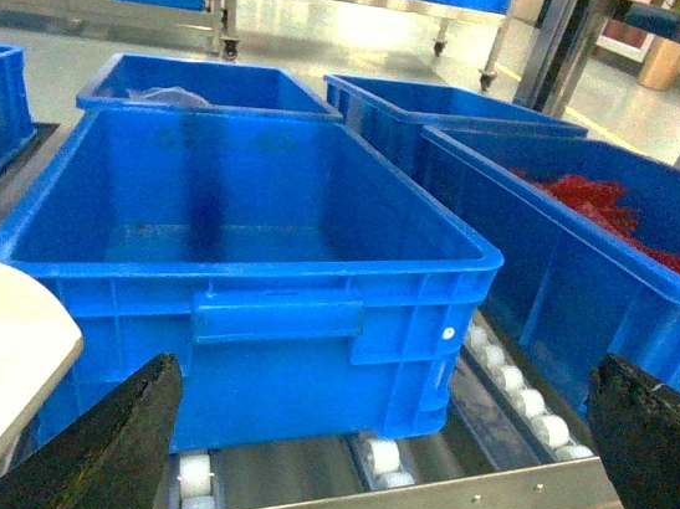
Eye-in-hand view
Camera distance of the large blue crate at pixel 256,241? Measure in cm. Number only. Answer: 69.1
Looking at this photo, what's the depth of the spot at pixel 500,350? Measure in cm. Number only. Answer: 55.1
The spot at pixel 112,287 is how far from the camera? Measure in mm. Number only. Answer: 269
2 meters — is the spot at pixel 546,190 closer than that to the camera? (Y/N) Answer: Y
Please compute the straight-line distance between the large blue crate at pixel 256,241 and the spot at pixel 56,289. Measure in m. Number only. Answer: 0.430
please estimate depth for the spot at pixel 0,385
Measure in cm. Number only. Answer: 20.9
